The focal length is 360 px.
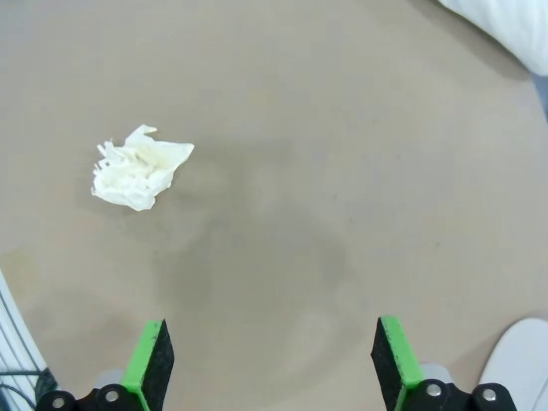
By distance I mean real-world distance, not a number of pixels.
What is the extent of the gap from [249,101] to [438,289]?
0.799 ft

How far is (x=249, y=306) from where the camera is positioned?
295mm

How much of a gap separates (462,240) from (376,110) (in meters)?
0.149

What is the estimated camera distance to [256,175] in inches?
11.52

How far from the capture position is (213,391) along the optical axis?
0.964ft

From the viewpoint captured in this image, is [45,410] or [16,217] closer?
[45,410]

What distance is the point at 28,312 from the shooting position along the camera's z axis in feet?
0.891

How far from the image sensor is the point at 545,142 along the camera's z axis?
1.077 ft

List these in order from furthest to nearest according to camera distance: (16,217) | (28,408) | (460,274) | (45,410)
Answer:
(28,408) → (460,274) → (16,217) → (45,410)

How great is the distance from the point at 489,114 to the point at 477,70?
0.048 m

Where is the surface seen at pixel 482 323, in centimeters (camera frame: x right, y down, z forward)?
(22.2, 12.3, 32.4)

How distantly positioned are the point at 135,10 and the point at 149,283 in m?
0.241

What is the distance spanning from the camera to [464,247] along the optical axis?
1.041 ft

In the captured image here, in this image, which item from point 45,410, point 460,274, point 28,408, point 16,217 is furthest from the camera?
point 28,408

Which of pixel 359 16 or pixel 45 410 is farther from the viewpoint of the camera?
pixel 359 16

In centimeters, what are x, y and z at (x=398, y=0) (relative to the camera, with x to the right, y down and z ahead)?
(12.1, -20.3, 30.2)

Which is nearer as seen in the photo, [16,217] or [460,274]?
[16,217]

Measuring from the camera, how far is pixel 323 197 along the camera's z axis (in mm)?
299

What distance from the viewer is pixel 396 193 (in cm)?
30.7

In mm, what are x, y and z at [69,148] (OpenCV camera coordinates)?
(-175, -51, 274)

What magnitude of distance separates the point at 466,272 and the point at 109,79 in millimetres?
377

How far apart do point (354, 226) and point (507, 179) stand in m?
0.181

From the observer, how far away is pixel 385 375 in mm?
110
